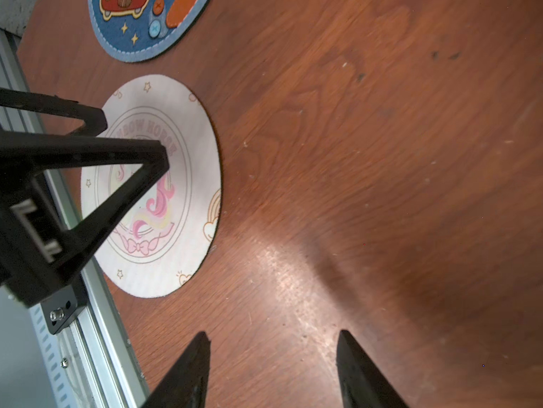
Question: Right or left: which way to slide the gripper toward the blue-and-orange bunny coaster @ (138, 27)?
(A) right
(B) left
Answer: B

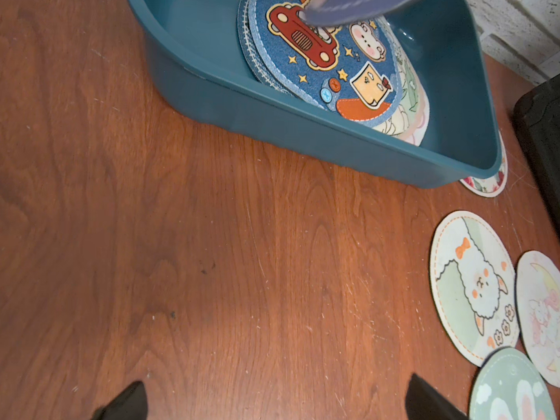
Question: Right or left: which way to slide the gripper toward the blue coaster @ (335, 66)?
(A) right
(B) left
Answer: A

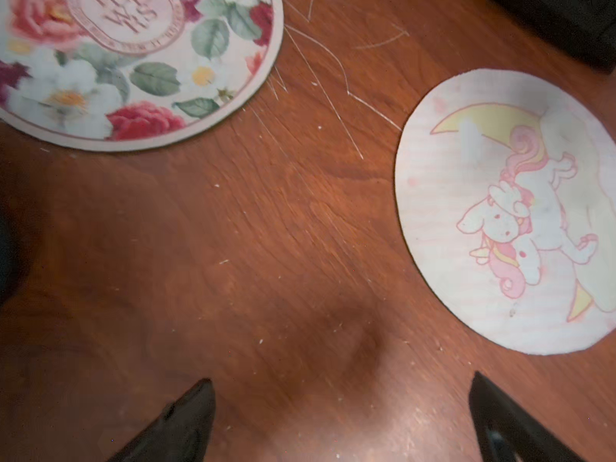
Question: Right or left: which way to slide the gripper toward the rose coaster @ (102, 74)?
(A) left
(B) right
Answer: A

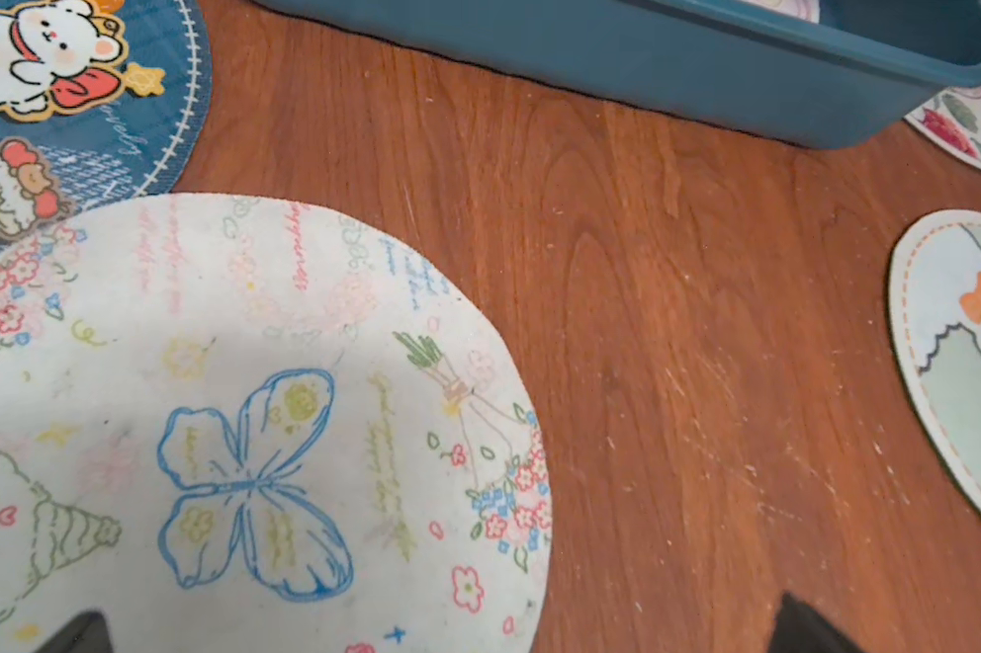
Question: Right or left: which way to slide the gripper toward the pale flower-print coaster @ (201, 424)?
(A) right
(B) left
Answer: B

